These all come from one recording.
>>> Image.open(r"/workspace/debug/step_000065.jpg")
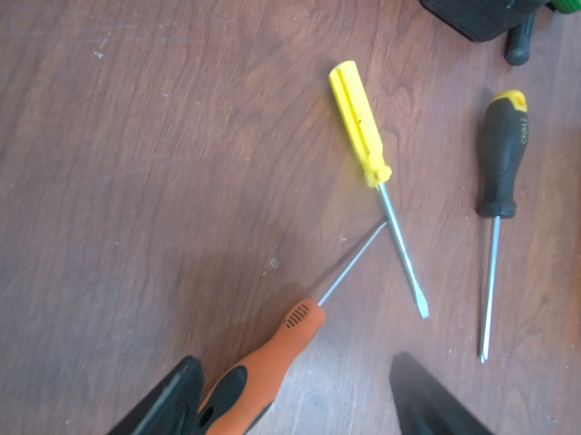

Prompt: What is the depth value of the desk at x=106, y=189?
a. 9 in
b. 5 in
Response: b

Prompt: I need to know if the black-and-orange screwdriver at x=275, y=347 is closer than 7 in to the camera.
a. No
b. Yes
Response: b

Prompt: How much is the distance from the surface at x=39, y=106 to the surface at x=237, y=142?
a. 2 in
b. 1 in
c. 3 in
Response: c

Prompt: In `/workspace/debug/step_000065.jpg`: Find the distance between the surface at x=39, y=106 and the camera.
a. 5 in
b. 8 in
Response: a

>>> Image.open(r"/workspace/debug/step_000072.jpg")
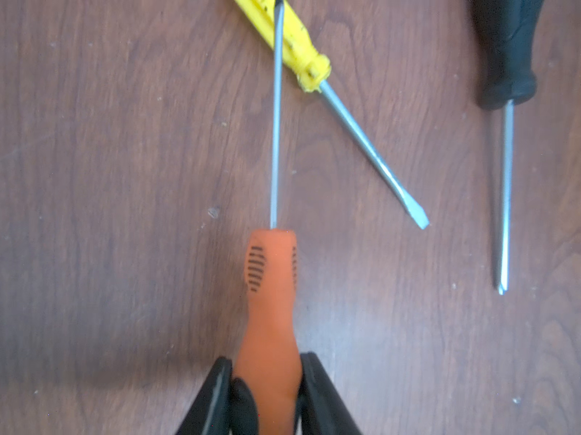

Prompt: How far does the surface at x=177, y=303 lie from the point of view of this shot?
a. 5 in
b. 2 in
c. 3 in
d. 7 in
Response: a

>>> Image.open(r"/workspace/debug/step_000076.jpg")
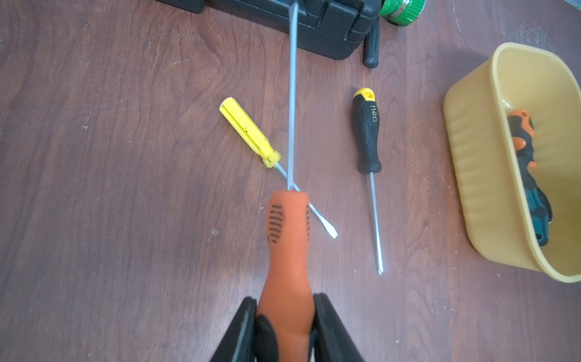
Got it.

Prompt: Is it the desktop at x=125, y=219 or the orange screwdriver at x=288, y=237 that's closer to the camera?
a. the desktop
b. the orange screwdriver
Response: b

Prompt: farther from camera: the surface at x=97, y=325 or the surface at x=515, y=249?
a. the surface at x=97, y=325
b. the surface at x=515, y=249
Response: b

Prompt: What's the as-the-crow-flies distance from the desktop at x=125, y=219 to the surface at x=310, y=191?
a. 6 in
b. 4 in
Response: a

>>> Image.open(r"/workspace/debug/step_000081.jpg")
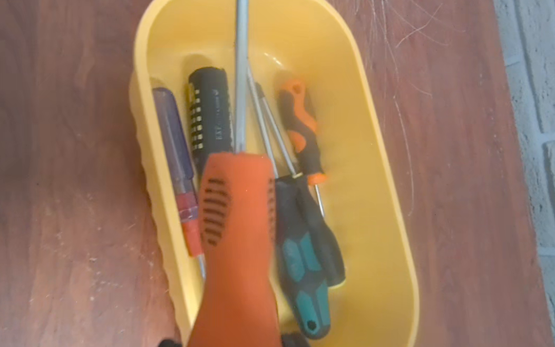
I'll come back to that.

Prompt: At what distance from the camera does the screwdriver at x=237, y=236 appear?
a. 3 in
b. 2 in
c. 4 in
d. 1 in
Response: a

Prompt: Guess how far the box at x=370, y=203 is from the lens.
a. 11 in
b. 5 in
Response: a

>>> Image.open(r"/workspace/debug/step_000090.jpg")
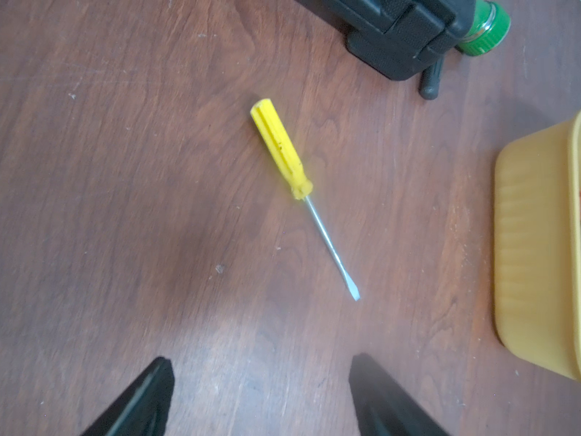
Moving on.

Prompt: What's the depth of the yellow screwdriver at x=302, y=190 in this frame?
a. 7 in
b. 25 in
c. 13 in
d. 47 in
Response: a

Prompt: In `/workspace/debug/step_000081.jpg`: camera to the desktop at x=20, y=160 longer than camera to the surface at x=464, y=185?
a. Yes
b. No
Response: b

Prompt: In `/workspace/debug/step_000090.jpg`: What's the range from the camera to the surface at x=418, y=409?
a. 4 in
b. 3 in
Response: b

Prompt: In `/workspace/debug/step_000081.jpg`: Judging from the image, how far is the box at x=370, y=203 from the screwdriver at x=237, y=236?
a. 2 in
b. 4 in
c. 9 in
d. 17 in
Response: c

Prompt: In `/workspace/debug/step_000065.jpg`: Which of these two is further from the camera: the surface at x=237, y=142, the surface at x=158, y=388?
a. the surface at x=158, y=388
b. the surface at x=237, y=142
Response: b

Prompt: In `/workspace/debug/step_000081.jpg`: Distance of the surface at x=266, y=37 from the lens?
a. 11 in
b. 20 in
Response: a

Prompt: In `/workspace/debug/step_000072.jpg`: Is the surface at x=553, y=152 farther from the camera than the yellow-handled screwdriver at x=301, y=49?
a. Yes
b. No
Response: a

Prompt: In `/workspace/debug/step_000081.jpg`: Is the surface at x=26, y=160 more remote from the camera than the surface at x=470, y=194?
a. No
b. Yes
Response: a

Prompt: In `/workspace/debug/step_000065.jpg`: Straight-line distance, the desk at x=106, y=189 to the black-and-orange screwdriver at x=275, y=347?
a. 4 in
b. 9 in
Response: a

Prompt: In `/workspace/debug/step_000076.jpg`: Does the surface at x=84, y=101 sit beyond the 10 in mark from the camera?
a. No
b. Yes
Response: a

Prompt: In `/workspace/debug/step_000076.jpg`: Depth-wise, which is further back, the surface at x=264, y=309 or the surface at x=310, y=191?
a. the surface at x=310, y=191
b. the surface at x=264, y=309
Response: a

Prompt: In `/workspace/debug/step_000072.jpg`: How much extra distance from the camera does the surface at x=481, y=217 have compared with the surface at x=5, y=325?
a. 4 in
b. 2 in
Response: b

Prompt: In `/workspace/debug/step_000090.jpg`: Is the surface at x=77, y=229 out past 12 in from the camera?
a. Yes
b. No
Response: b

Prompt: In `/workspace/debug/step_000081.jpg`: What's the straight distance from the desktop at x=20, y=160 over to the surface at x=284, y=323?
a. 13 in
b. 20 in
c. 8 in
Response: c

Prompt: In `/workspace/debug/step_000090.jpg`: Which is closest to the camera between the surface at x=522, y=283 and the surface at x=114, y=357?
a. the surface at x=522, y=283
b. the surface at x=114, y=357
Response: b

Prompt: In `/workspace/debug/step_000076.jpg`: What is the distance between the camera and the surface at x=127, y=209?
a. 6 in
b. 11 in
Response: a

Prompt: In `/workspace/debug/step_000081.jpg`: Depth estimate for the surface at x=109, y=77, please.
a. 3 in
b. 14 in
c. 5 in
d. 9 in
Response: d

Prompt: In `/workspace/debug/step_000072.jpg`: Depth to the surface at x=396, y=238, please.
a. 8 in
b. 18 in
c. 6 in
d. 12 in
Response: c

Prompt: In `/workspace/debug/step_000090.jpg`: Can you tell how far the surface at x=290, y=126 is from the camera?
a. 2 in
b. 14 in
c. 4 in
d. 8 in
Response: d

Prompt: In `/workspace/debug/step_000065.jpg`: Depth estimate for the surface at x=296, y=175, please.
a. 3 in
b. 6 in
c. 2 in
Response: b

